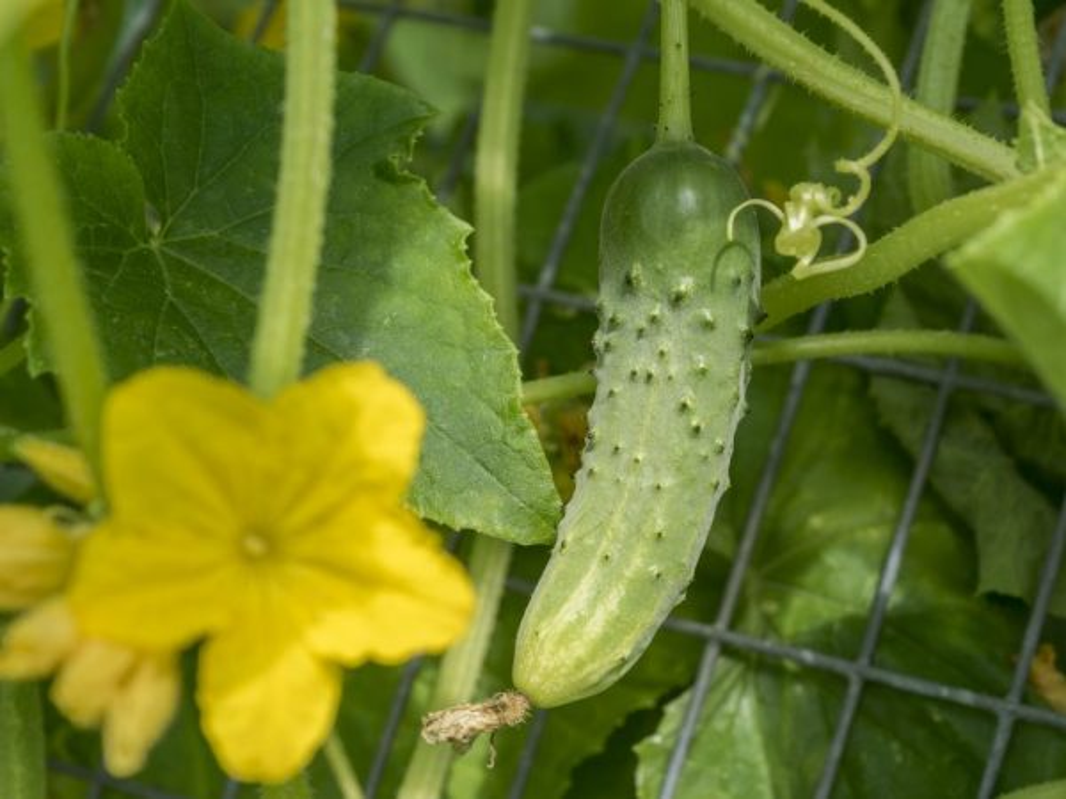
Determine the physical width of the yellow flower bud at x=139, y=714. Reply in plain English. Just about 0.3 in.
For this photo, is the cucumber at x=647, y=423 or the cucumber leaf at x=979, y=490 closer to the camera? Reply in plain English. Pretty sure it's the cucumber.
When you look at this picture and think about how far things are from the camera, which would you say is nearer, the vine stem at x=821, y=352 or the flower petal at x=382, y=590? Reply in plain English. It looks like the flower petal is nearer.
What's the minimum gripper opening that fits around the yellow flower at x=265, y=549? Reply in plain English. 2.0 in or so.
